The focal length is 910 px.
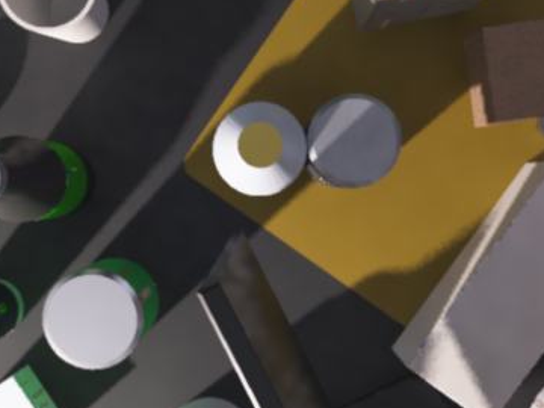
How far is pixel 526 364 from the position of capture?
0.686 metres

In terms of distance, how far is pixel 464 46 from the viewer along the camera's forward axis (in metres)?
0.760

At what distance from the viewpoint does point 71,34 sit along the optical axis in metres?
0.686

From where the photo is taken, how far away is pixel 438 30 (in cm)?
76.1

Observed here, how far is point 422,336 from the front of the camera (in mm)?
702

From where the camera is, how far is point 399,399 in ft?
2.490

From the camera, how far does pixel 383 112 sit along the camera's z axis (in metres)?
0.640
